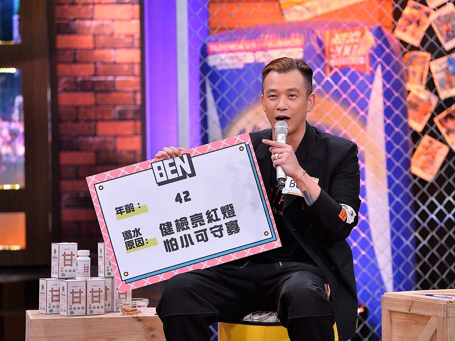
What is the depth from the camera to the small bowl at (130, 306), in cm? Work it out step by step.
Edges: (115, 302), (148, 302)
Real size parallel to the image plane: about 11.4 cm
Apparent size = 148 - 115 = 33 px
Focal length: about 2960 px
Distance from the camera = focal length * real size / apparent size = 2960 * 11.4 / 33 = 1022.5 cm
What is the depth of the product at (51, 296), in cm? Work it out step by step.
Edges: (50, 278), (49, 314)
Real size parallel to the image plane: about 12.5 cm
Apparent size = sqrt((50 - 49)^2 + (314 - 278)^2) = 36 px
Distance from the camera = focal length * real size / apparent size = 2960 * 12.5 / 36 = 1027.8 cm
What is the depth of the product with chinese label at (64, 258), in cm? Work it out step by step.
Edges: (64, 242), (64, 278)
Real size parallel to the image plane: about 12.6 cm
Apparent size = 278 - 242 = 36 px
Distance from the camera = focal length * real size / apparent size = 2960 * 12.6 / 36 = 1036.0 cm
